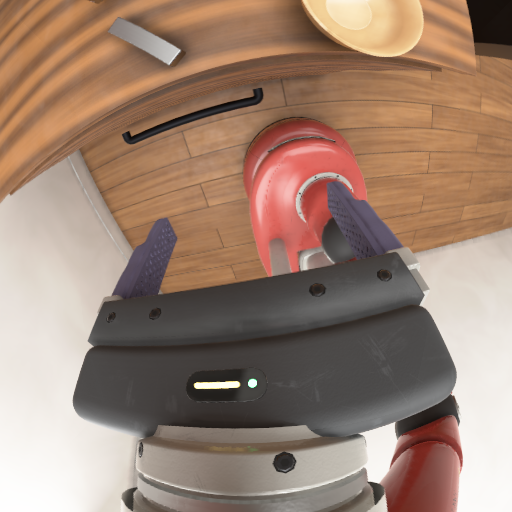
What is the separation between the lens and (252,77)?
319 millimetres

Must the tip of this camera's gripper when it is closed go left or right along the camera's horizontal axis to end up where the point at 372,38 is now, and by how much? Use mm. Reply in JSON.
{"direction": "right", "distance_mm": 123}

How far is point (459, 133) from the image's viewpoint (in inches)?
29.53

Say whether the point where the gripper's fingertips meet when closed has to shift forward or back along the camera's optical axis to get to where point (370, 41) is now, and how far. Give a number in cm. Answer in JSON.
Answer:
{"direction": "back", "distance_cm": 2.0}

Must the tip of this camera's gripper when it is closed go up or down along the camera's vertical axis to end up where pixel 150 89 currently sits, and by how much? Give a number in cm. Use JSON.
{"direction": "up", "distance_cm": 14.4}

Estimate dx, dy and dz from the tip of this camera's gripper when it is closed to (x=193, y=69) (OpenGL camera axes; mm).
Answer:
(-56, 156, -16)

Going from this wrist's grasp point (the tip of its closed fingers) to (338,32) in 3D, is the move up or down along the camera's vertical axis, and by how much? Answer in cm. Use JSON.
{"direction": "up", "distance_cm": 18.5}

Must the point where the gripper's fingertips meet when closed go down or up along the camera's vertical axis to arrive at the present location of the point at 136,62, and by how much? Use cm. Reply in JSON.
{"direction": "up", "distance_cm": 17.1}

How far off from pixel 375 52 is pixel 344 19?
0.062 metres

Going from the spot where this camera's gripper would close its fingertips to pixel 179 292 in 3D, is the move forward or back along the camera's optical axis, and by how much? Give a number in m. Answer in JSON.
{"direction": "back", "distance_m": 0.079}

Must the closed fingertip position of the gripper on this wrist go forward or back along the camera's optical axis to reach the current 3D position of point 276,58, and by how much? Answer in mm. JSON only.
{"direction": "forward", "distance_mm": 31}

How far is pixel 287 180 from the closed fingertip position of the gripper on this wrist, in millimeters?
430

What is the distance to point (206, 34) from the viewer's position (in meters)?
0.140

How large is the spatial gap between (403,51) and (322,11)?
3.37 inches

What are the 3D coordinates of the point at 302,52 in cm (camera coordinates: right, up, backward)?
(4.7, 20.4, -15.7)

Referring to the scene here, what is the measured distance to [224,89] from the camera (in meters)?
0.699

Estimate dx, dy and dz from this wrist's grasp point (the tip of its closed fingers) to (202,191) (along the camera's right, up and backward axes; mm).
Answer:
(-244, 271, -856)

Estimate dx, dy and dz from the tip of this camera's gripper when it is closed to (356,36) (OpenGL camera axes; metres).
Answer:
(0.106, 0.187, 0.019)

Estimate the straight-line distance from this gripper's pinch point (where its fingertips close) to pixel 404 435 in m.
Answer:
0.304

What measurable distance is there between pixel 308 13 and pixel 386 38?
0.091 meters
